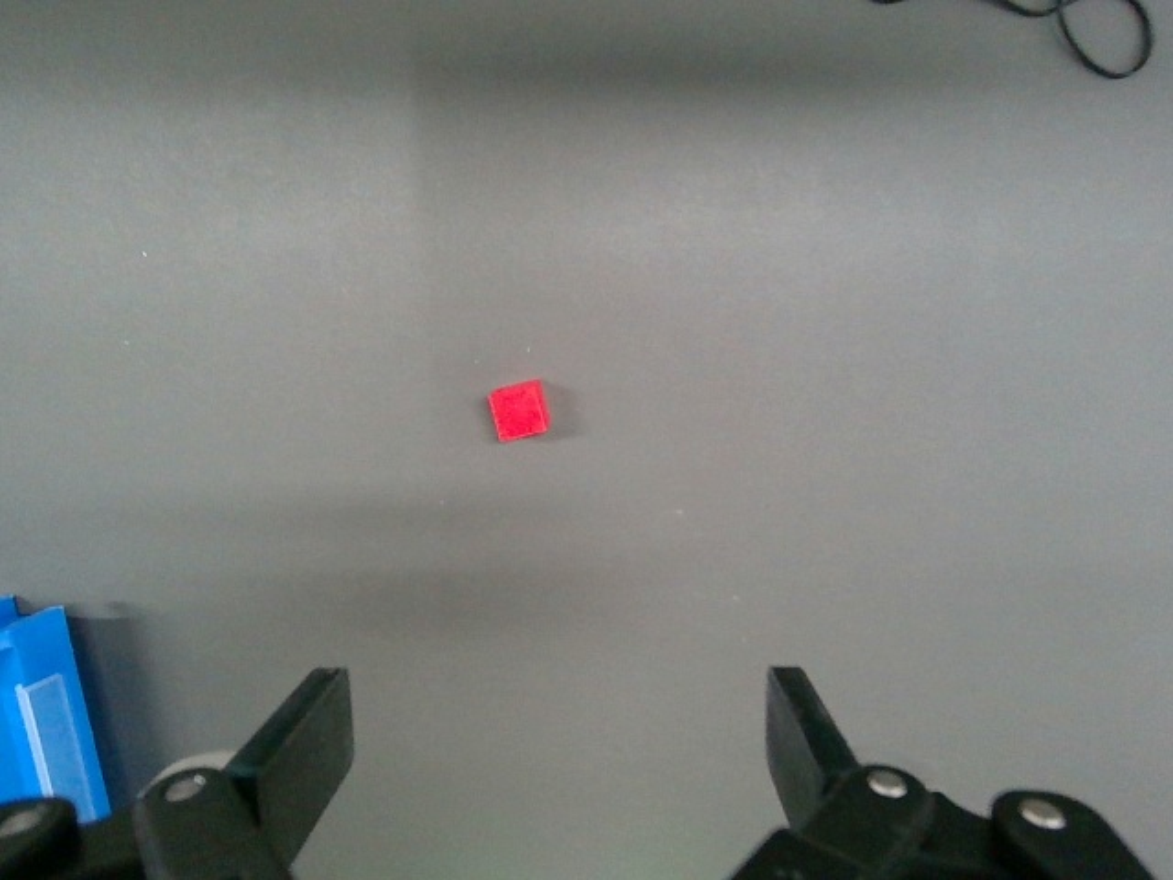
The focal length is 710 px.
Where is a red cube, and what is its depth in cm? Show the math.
Position in the image: (519, 404)
Endpoints: (513, 386), (526, 438)
Size in pixels = sqrt((526 - 513)**2 + (438 - 386)**2) = 54 px
True size ~ 4.1 cm
Distance from the camera = focal length * true size / size in pixels = 710 * 4.1 / 54 = 53.9 cm
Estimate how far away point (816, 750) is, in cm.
11.5
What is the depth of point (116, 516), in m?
0.58
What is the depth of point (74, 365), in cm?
55.2
